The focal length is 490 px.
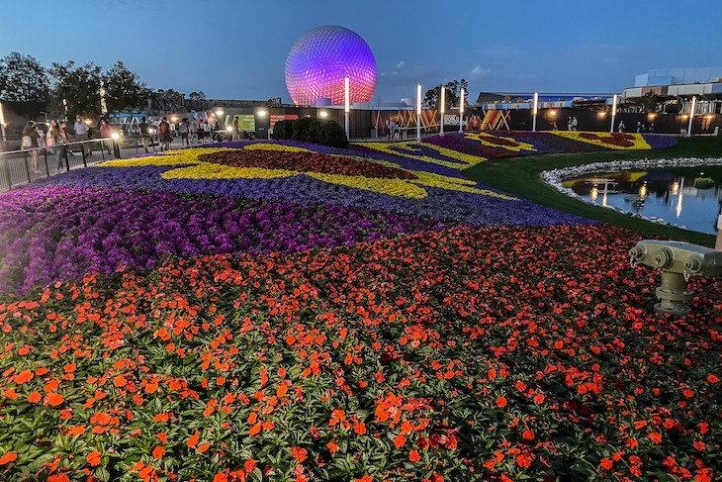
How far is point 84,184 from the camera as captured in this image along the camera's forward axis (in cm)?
1235

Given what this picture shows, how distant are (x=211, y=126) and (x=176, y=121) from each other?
2009 centimetres

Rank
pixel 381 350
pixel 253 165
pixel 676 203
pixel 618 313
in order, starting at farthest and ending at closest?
pixel 676 203, pixel 253 165, pixel 618 313, pixel 381 350

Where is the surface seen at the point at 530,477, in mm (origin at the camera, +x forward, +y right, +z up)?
(3748, 1296, -1806)

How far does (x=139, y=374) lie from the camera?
4.84 metres

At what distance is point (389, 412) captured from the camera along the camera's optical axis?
427 cm

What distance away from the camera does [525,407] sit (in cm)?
457

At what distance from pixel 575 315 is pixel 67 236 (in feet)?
25.9

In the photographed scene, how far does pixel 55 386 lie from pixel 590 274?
25.0 feet

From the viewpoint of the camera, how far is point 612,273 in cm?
816

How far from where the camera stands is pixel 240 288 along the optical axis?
22.7ft

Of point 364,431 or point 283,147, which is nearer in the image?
point 364,431

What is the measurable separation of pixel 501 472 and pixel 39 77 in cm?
6946

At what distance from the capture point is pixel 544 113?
59.1 meters

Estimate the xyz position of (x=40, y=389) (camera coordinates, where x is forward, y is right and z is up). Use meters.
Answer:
(4.57, -2.99, -1.38)

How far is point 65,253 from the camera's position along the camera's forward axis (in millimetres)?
7406

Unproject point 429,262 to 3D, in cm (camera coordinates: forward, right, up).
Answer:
(845, 118, -37)

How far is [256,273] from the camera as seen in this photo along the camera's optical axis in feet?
24.5

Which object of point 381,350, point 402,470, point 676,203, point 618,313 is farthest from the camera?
point 676,203

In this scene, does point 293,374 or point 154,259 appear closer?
point 293,374

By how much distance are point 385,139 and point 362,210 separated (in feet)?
108

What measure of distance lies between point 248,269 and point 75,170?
1122cm

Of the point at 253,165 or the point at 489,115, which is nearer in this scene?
the point at 253,165
